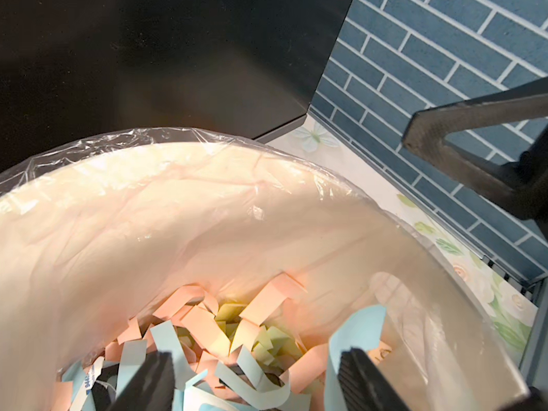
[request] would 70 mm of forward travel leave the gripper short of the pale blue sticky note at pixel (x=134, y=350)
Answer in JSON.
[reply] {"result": true}
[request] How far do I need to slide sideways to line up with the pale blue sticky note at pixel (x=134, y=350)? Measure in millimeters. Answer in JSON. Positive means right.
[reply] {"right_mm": -97}
